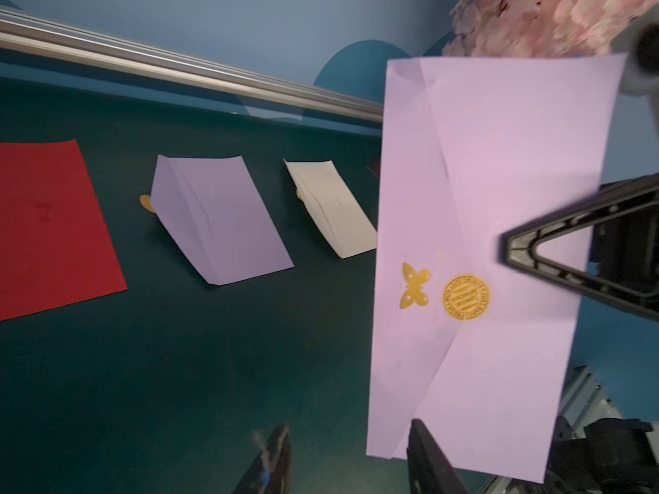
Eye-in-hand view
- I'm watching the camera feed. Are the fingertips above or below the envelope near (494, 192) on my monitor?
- below
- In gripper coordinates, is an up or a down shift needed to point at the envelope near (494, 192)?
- up
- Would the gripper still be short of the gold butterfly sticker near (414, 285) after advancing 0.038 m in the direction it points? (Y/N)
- Y
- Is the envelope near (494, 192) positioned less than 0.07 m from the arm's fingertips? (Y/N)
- N
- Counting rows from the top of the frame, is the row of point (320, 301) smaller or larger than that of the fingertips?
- smaller
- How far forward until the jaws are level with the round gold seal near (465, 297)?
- 0.064 m
